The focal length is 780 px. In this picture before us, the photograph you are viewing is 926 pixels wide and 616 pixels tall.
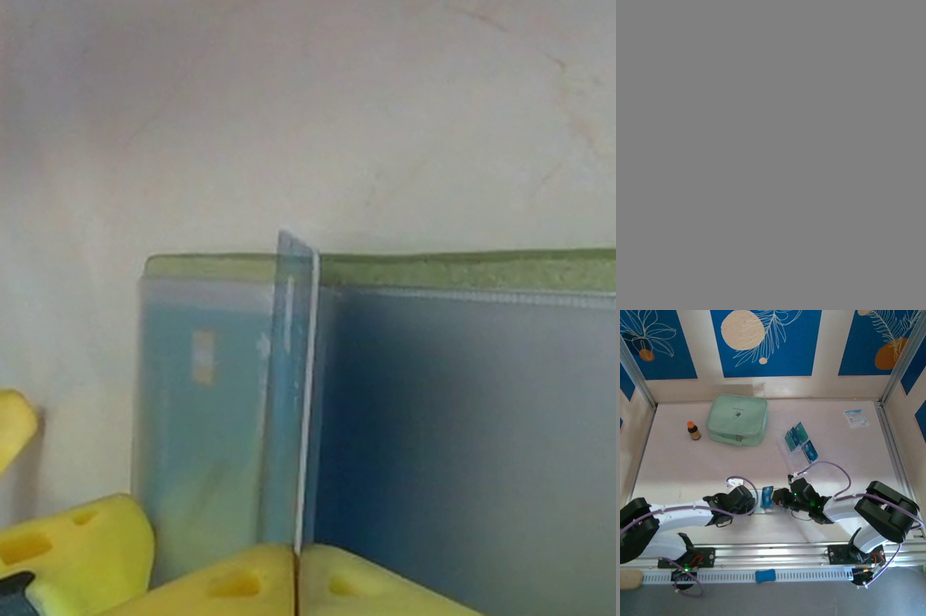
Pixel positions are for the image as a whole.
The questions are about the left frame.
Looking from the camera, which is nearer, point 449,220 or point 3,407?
point 449,220

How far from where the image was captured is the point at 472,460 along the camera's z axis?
4.11 inches

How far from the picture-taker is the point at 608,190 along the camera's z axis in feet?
0.331

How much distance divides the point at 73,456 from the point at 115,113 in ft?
0.328

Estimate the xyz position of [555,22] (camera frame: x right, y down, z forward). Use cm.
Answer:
(3.4, -3.9, 10.8)

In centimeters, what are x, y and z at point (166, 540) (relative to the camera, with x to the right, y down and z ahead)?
(-3.1, 5.1, 16.8)

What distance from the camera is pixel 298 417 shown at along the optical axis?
135 millimetres

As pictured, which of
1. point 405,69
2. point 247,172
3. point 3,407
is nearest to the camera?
point 405,69

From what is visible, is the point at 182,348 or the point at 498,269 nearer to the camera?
the point at 498,269

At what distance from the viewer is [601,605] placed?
0.090 metres

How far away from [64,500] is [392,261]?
6.00 inches

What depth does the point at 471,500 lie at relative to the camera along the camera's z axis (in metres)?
0.105

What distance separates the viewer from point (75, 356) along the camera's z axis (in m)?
0.228

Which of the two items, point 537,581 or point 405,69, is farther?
point 405,69

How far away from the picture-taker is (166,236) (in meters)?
0.189

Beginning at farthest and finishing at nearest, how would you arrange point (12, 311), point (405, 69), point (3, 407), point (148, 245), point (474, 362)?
point (12, 311), point (3, 407), point (148, 245), point (405, 69), point (474, 362)

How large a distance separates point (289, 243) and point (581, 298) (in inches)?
2.62

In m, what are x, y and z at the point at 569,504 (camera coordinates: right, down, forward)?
(0.031, 0.023, 0.093)

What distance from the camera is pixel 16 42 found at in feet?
0.910

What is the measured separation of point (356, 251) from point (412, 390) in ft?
0.106

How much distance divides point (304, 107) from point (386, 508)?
7.7 centimetres

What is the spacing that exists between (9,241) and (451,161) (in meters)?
0.203

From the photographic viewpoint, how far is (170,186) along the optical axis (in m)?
0.188
